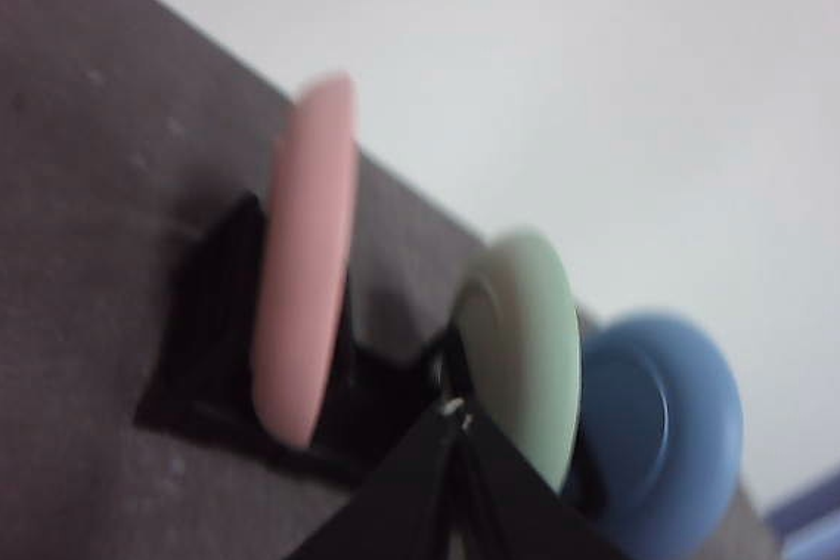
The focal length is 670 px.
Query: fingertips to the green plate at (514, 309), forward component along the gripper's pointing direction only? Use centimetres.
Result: Still 24.3 centimetres.
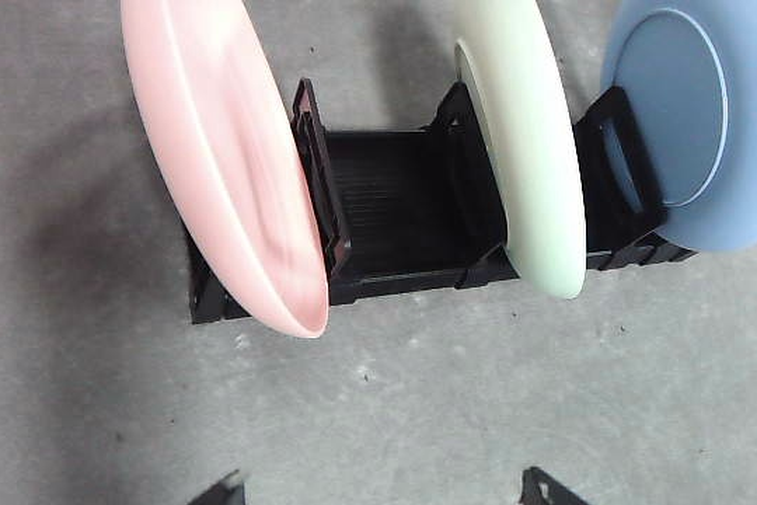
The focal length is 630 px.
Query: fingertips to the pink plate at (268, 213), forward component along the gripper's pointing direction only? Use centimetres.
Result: Still 26.6 centimetres.
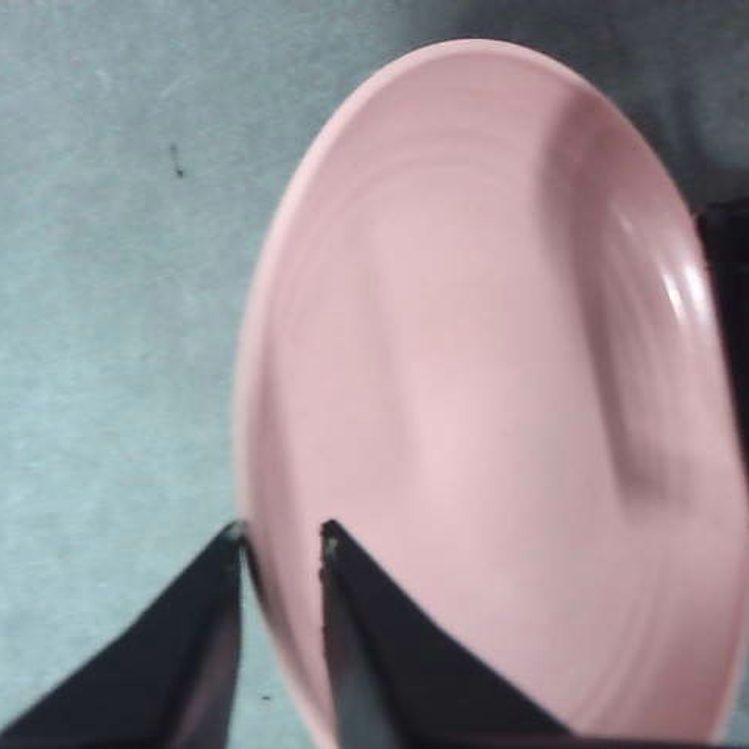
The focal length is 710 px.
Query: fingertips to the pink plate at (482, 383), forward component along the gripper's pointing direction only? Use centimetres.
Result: Still 6.7 centimetres.
